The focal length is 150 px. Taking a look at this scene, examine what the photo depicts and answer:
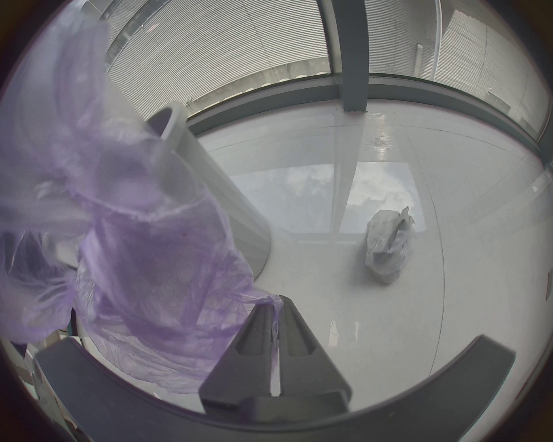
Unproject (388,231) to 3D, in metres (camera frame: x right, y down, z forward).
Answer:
(0.130, 0.011, 0.145)

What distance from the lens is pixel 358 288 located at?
0.667 feet

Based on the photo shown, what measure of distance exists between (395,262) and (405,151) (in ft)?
0.842

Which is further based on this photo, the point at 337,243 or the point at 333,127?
the point at 333,127

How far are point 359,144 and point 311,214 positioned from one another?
194 mm

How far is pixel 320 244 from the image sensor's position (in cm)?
24.6

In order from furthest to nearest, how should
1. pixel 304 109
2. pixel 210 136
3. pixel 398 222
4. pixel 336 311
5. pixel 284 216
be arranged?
pixel 210 136 → pixel 304 109 → pixel 284 216 → pixel 336 311 → pixel 398 222

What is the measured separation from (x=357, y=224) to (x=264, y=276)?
0.612ft

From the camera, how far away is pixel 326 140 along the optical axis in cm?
30.9

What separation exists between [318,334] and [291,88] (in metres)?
0.600

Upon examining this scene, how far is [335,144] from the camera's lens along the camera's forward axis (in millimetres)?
298

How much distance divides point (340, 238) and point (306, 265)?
0.072 meters

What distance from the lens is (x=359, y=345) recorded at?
0.172 m

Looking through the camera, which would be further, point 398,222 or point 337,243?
point 337,243

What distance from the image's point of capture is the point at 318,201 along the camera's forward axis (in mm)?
271

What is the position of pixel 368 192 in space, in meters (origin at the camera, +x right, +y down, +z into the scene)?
(0.171, -0.052, 0.243)

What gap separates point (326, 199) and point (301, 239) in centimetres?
8.8

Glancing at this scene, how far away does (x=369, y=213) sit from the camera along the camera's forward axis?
23.2 centimetres

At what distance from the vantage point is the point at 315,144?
31.6 cm

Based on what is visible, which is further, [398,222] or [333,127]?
[333,127]

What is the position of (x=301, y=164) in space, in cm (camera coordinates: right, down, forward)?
(5.8, -12.5, 31.0)

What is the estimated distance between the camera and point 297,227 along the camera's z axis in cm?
26.9

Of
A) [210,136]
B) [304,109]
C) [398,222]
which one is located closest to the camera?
[398,222]
